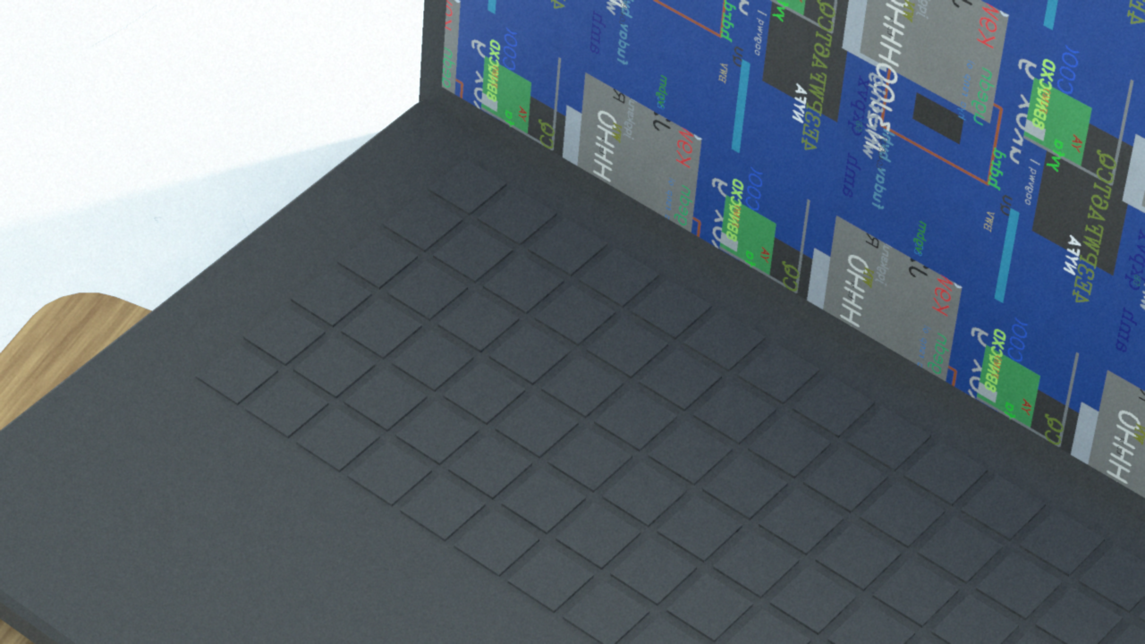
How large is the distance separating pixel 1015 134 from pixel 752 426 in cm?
11.7

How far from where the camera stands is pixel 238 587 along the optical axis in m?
1.030

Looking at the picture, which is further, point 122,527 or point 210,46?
point 210,46

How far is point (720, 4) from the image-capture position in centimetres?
105.3

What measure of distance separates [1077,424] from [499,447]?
0.154m

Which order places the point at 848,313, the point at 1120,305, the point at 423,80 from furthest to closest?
the point at 423,80 → the point at 848,313 → the point at 1120,305

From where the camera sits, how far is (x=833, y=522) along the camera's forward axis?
1040 millimetres

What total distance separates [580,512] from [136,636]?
122 mm

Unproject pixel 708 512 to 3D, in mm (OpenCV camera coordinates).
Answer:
(36, 50, 1044)

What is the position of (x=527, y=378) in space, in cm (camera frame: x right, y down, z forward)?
(-1.2, 1.6, 107.8)

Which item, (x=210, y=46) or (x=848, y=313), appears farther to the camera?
(x=210, y=46)

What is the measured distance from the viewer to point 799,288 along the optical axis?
1.086 metres

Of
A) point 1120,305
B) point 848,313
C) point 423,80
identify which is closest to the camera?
point 1120,305

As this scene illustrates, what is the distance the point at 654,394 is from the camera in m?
1.075

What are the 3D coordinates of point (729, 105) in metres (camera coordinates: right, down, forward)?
(0.043, -0.059, 1.070)

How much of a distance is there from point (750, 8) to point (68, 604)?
0.238m

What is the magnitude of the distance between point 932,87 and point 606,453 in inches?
5.29

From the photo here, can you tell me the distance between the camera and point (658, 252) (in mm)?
1112

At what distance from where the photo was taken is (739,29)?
3.454 ft

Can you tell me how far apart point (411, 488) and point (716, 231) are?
118 millimetres

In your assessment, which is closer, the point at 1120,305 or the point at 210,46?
the point at 1120,305

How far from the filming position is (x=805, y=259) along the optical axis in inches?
42.47

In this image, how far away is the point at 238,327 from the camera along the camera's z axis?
109.5 centimetres
